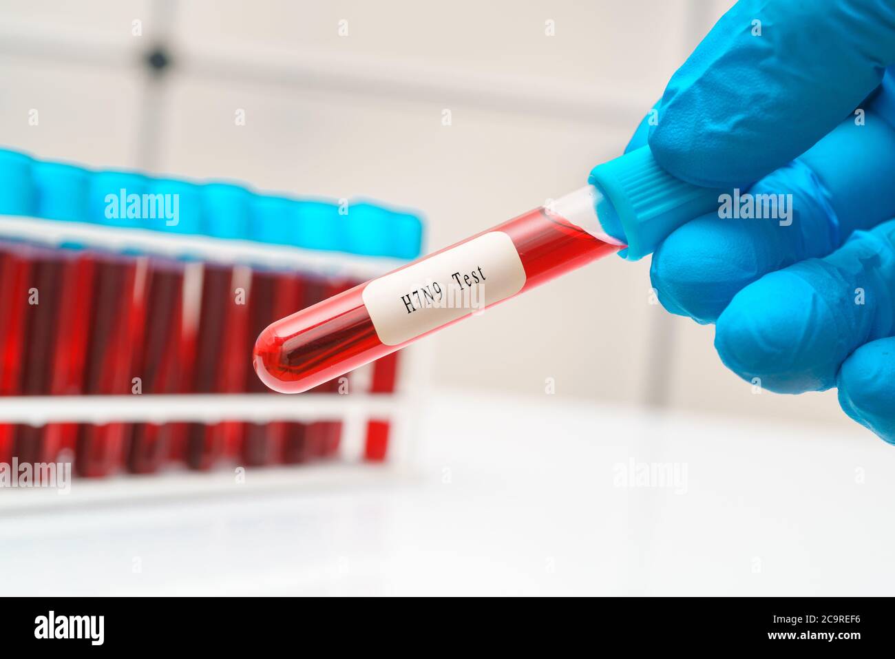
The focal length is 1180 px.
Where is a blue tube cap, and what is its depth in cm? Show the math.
Position in the image: (645, 202)
Opposite edges: (588, 180), (715, 208)
Apparent size = sqrt((715 - 588)**2 + (208 - 180)**2) = 130 px
Actual size ~ 2.6 cm
Depth = focal length * actual size / apparent size = 1180 * 2.6 / 130 = 23.6 cm
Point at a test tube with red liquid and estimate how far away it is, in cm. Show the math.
Position in the image: (430, 294)
Opposite edges: (256, 372), (597, 218)
Apparent size = sqrt((597 - 256)**2 + (372 - 218)**2) = 374 px
Actual size ~ 7.2 cm
Depth = focal length * actual size / apparent size = 1180 * 7.2 / 374 = 22.7 cm
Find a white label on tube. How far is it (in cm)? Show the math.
Position in the image: (444, 286)
Opposite edges: (372, 319), (518, 256)
Apparent size = sqrt((518 - 372)**2 + (319 - 256)**2) = 159 px
Actual size ~ 3.0 cm
Depth = focal length * actual size / apparent size = 1180 * 3.0 / 159 = 22.3 cm
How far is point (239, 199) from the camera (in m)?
0.353
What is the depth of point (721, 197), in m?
0.244
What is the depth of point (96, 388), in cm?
33.5
